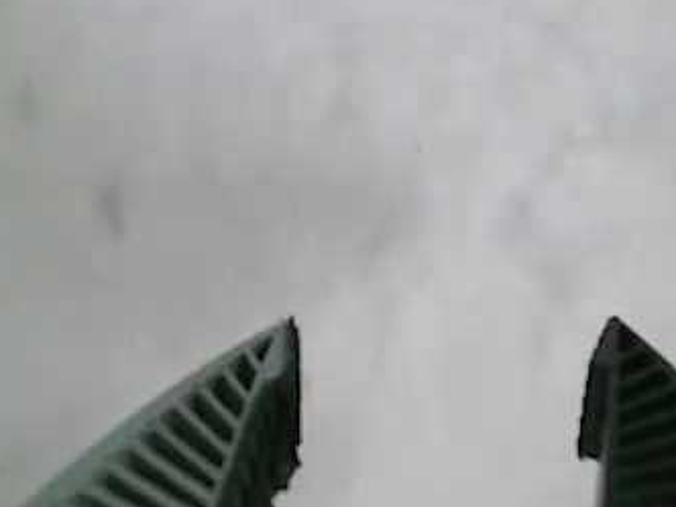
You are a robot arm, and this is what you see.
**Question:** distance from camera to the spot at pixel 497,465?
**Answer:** About 156 mm

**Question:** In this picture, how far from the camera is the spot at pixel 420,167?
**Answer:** About 157 mm

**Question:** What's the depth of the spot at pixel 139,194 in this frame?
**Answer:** About 159 mm

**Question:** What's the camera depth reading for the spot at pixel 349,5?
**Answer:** About 157 mm

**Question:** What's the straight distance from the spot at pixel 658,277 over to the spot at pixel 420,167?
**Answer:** About 43 mm

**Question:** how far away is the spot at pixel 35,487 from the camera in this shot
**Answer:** About 160 mm

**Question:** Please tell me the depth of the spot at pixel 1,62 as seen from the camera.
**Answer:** About 160 mm

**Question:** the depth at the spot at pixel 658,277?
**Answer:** About 155 mm

